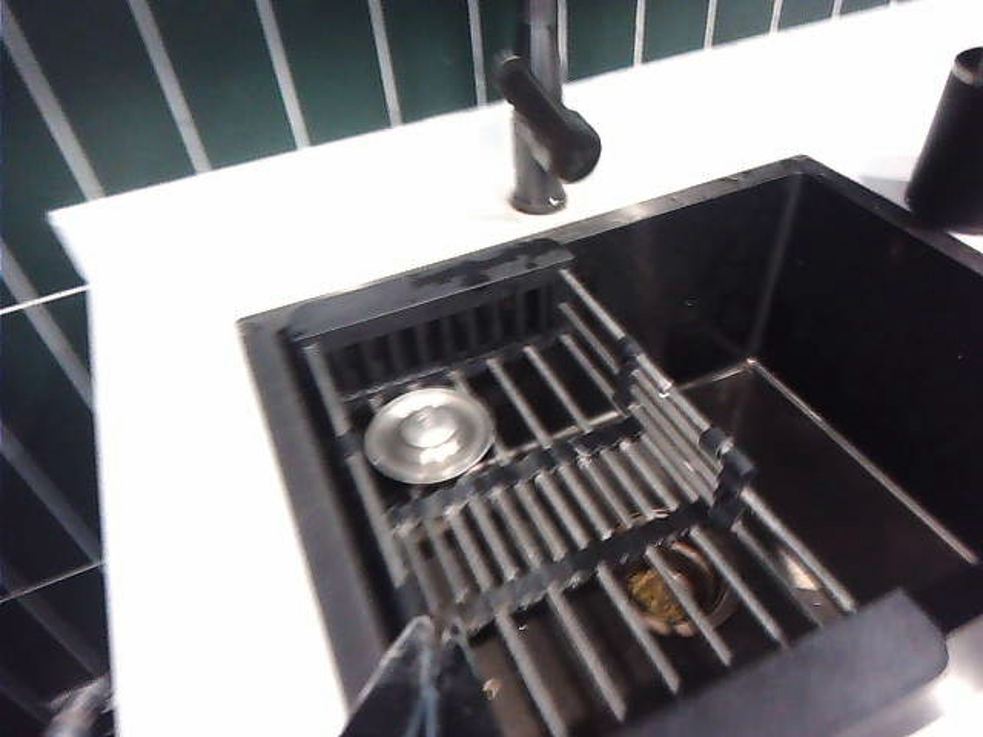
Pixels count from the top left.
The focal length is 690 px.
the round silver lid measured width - 9 cm
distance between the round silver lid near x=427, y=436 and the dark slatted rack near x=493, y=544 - 9 cm
